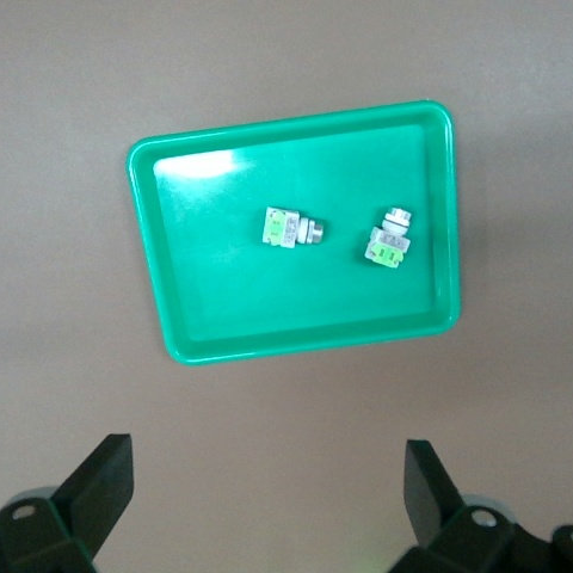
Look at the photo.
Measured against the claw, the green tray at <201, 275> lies left.
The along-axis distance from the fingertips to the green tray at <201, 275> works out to 370 mm.
